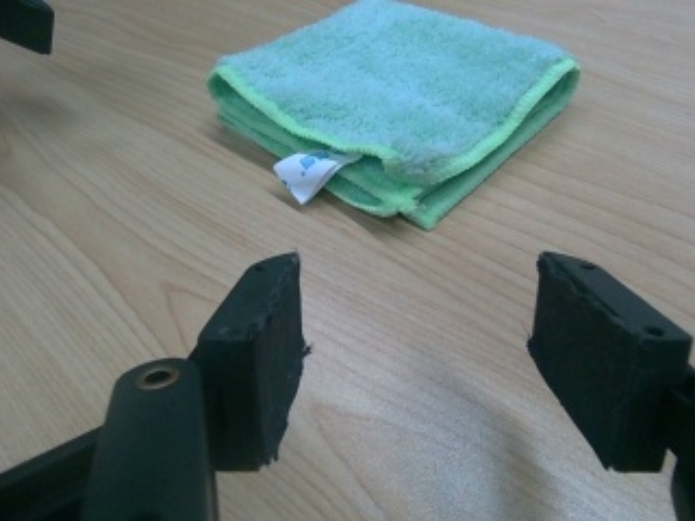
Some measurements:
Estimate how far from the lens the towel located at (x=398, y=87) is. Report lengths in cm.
20.8

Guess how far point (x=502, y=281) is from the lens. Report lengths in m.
0.152

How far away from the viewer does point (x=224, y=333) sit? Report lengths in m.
0.068

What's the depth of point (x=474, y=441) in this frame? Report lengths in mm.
118

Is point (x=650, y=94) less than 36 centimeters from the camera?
yes

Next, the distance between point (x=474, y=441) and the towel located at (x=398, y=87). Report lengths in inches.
6.0

